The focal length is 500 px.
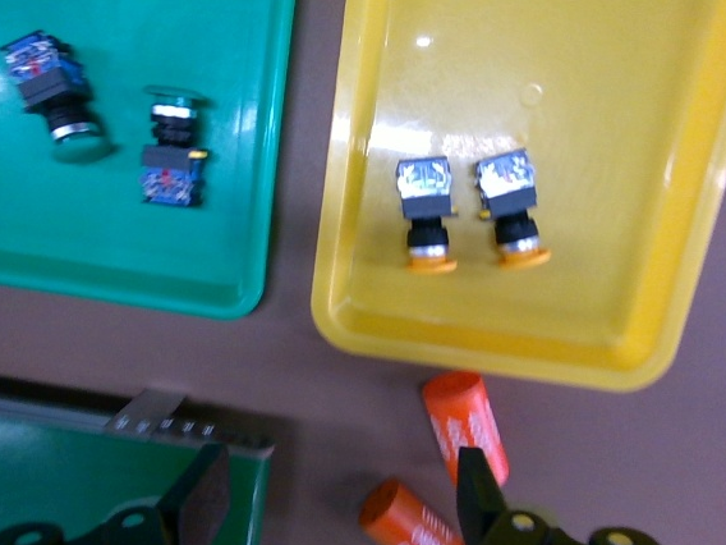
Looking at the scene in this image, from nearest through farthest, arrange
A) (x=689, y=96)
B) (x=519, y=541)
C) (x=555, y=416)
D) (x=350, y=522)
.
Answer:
(x=519, y=541) → (x=689, y=96) → (x=555, y=416) → (x=350, y=522)

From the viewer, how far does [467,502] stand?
13.2 centimetres

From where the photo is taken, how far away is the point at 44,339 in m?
0.400

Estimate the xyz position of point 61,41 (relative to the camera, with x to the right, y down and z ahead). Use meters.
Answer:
(-0.212, -0.163, 0.358)

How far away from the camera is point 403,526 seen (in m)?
0.371

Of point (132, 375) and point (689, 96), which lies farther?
point (132, 375)

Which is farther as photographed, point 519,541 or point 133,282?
point 133,282

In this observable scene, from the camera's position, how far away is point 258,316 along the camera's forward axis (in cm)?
38.7

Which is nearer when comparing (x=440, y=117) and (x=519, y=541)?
(x=519, y=541)

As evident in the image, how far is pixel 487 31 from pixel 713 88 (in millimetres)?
155

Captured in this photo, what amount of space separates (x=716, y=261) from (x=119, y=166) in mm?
450

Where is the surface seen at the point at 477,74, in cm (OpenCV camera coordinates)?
(7.9, -13.7, 34.4)

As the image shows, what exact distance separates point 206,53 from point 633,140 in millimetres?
307

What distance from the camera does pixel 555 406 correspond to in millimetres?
388

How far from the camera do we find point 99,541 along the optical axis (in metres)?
0.107

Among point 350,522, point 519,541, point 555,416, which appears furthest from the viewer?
point 350,522

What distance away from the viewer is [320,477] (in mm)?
411

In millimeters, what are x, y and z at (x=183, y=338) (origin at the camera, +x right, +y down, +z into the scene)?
(-142, 52, 394)

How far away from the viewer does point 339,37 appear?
347mm

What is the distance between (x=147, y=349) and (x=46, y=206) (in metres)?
0.131

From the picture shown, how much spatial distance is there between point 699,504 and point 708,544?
40 mm

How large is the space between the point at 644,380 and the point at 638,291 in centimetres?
6.6

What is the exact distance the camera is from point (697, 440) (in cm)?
38.6
